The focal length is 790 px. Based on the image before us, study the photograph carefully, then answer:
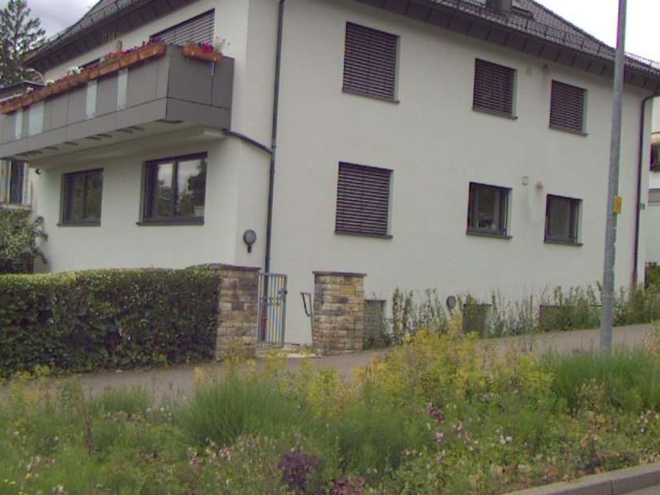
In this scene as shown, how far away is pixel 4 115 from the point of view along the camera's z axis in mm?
20670

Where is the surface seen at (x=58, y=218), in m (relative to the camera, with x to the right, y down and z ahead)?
(-7.50, -0.78, 21.07)

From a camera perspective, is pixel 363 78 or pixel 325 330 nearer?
pixel 325 330

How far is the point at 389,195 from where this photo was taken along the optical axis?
17382 mm

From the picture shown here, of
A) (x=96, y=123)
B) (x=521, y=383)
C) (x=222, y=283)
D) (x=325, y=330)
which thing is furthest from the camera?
(x=96, y=123)

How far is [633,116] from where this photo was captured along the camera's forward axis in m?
23.4

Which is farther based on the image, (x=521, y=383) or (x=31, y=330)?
(x=31, y=330)

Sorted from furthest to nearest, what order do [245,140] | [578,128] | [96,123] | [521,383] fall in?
[578,128], [96,123], [245,140], [521,383]

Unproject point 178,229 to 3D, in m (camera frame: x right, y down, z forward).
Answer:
(-3.16, -0.36, 16.15)

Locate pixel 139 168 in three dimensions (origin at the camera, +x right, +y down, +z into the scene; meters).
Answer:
(-4.35, -1.75, 17.71)

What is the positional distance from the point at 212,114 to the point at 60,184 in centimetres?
855

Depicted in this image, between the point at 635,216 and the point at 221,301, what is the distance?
16.5 meters

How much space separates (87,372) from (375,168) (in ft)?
31.6

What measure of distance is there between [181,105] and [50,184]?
9.08 meters

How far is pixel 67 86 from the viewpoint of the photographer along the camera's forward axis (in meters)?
17.4

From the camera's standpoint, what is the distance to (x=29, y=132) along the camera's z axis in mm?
19106

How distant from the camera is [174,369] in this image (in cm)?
936

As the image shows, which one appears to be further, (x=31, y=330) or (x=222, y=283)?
(x=222, y=283)

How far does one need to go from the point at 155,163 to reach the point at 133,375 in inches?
396

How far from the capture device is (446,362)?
747 centimetres

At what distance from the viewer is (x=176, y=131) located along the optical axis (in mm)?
15583

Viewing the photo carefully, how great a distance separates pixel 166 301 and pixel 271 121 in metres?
5.97

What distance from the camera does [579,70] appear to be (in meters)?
21.7
